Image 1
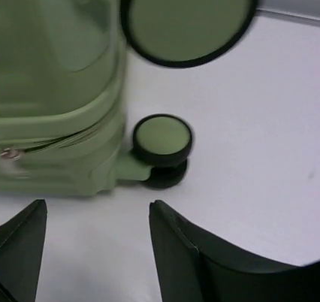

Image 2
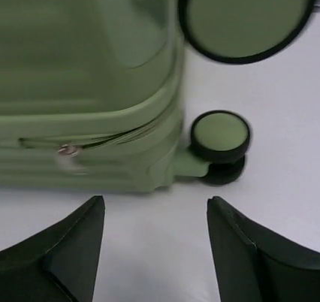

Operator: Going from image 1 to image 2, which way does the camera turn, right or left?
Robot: left
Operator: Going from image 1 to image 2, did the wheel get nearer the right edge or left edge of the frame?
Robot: right edge
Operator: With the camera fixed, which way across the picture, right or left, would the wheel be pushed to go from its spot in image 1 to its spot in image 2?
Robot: right
